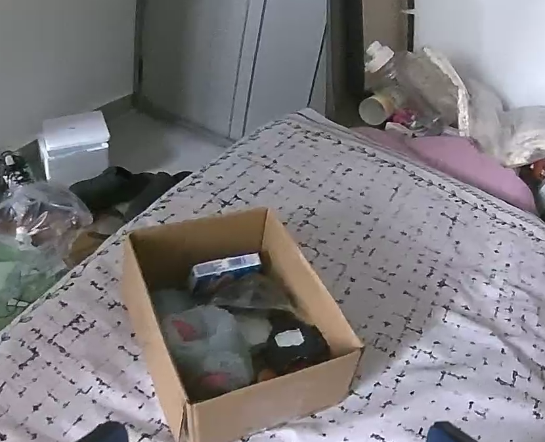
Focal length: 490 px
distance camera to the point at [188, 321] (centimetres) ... 43.7
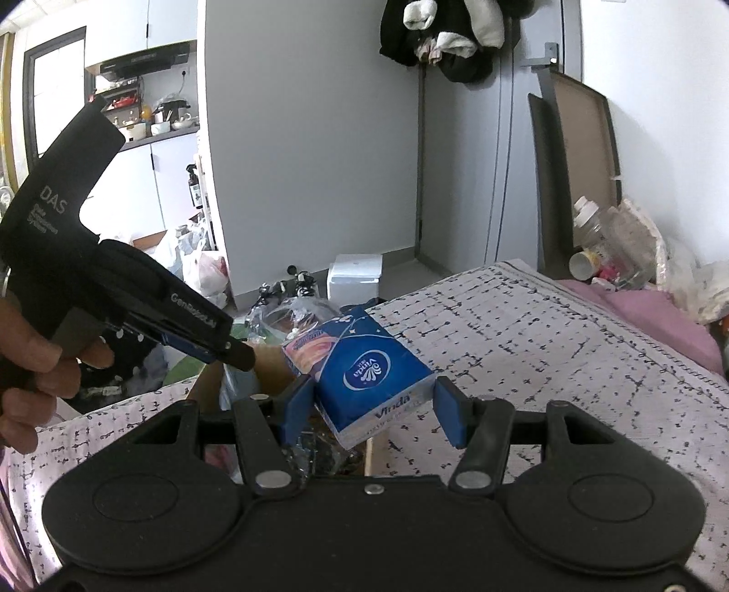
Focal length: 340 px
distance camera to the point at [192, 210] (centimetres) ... 210.4
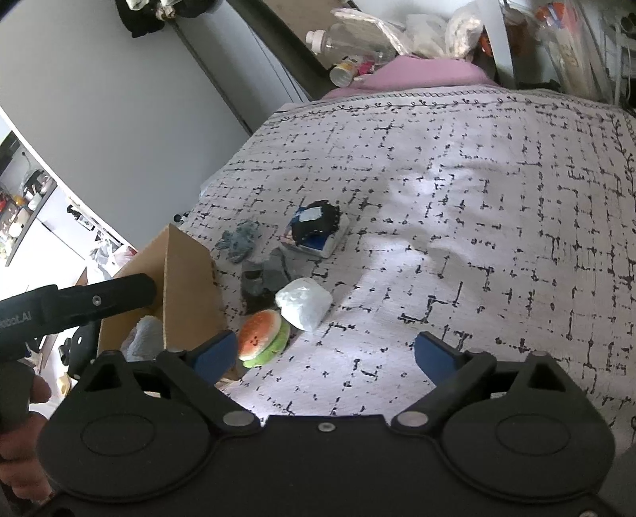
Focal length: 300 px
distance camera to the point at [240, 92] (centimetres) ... 133.3
